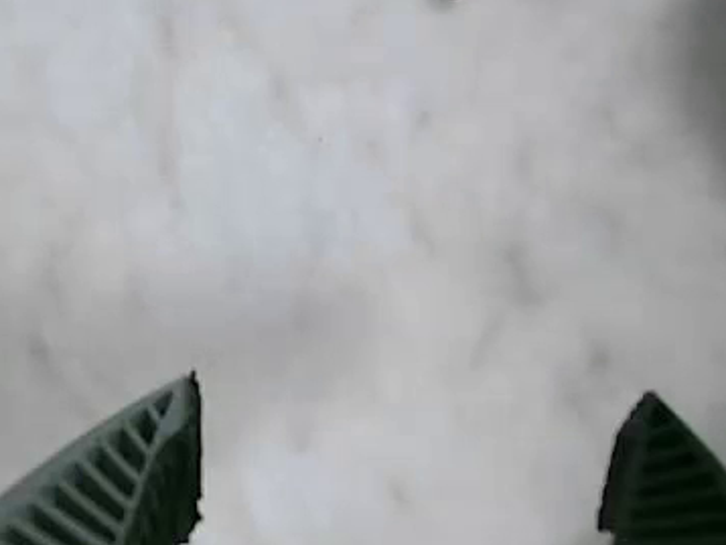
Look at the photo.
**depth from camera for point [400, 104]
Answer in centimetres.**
Depth: 17.5 centimetres.

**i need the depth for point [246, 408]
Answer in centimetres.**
Point [246, 408] sits about 17.0 centimetres away.

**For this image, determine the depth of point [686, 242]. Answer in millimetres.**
About 176 millimetres from the camera.

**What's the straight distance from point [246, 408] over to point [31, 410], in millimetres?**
approx 41 millimetres

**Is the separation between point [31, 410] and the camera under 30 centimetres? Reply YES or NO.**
YES

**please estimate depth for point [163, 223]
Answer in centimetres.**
Approximately 17.1 centimetres.

